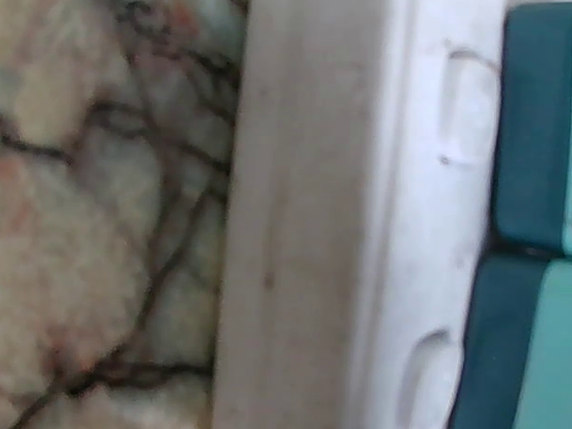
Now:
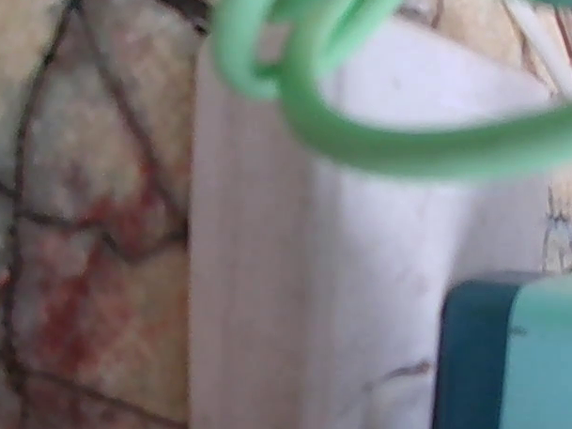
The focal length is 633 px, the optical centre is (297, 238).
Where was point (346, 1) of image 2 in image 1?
out of view
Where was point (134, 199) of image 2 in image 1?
out of view
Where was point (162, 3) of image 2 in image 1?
out of view
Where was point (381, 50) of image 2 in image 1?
out of view
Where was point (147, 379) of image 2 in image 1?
out of view
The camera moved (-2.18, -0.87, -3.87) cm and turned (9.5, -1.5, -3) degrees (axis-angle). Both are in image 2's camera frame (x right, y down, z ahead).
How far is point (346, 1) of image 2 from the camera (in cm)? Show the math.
Match in image 1: out of view, so can't triangulate
Depth by eye ~ 7.0 cm
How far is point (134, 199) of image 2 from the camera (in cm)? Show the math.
Match in image 1: out of view, so can't triangulate
Depth by eye ~ 9.0 cm
